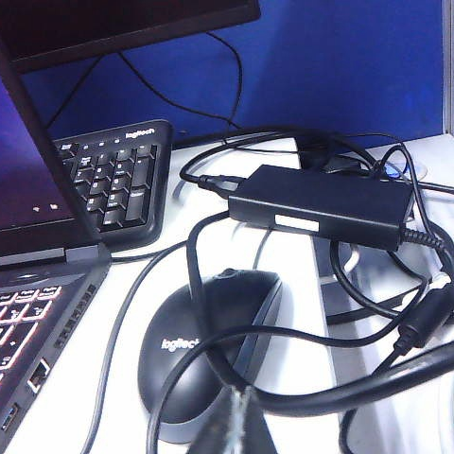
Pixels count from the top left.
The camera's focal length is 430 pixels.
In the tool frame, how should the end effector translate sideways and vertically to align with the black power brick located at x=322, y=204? Right by 3.5 centimeters and down by 6.8 centimeters
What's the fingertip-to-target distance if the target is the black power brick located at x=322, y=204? 22.6 centimeters
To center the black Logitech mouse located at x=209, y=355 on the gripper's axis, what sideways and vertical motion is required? Left by 2.0 centimeters and down by 5.3 centimeters
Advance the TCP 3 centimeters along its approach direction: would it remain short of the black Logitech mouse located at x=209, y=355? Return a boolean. True
